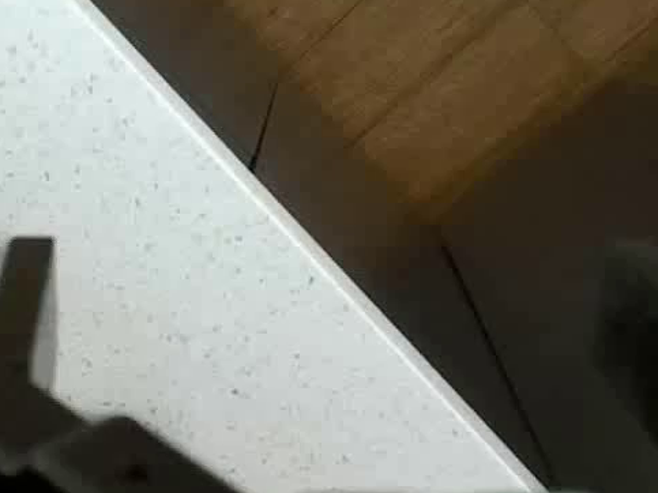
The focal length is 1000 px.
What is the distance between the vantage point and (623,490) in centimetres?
58.3

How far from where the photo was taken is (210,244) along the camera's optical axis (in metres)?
0.481

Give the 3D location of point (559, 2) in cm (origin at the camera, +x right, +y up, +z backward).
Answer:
(29.0, 31.7, -135.0)

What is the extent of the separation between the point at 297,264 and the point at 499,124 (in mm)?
949

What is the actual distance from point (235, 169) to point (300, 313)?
77 mm

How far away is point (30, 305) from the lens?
0.131 meters

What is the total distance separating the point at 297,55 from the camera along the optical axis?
1363 mm

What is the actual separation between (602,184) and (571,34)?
1.249 feet

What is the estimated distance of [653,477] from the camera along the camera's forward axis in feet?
1.904

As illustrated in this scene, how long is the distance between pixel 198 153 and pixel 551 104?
38.88 inches

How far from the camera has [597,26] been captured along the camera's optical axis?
1358 mm

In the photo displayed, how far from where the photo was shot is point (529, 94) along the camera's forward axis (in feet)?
4.521

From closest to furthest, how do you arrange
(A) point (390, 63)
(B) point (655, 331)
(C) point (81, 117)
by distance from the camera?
(B) point (655, 331) < (C) point (81, 117) < (A) point (390, 63)

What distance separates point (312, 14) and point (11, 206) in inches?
36.67

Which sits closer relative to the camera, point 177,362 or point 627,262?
point 627,262

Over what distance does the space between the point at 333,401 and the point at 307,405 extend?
0.013 metres

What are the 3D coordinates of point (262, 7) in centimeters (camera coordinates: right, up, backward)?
(-9.0, 32.4, -134.3)

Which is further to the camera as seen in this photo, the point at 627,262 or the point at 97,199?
the point at 97,199

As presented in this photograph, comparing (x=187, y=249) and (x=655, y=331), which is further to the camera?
(x=187, y=249)

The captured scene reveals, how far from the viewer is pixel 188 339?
0.495 metres

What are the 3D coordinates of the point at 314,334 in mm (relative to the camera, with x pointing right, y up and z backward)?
(-9, -42, -495)

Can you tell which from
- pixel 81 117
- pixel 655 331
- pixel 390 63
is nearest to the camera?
pixel 655 331

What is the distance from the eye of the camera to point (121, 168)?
470mm
